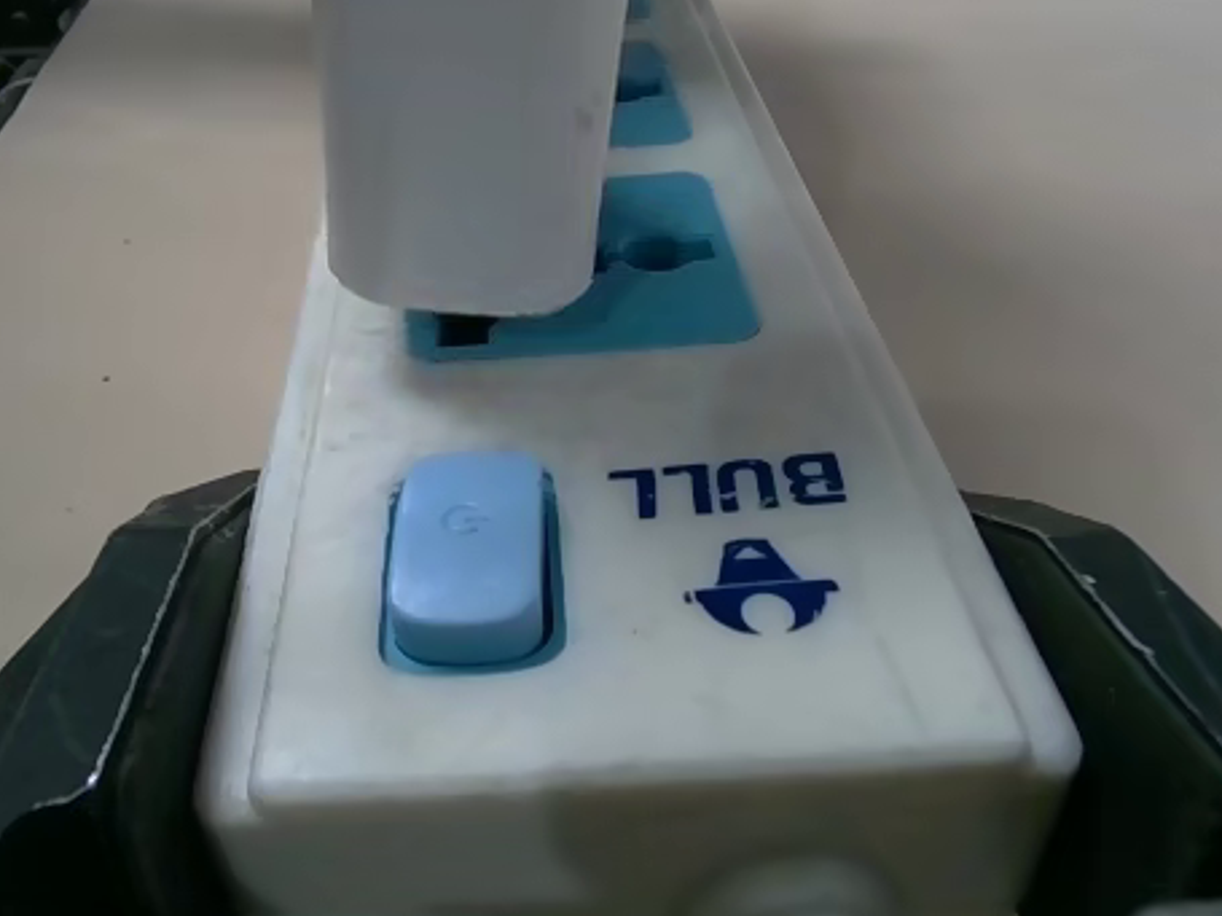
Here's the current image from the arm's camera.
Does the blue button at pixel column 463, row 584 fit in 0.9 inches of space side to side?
yes
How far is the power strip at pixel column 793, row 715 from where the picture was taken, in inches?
Close to 2.5 inches.
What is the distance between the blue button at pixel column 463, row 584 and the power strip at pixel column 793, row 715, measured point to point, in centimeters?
Around 2.2 centimeters.
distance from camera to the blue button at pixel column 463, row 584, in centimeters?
That's 6.7 centimeters.
